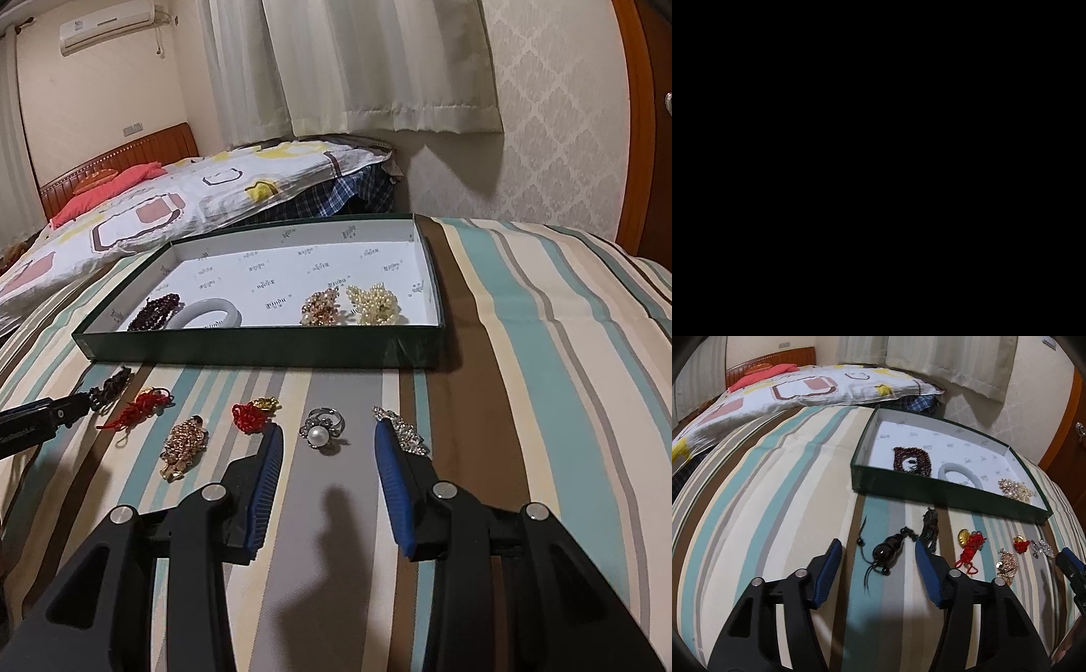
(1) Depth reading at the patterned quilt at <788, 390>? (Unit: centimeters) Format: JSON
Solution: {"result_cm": 40.1}
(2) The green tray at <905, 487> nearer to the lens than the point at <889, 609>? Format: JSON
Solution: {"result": false}
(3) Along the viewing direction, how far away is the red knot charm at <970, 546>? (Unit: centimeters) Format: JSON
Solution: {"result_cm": 12.8}
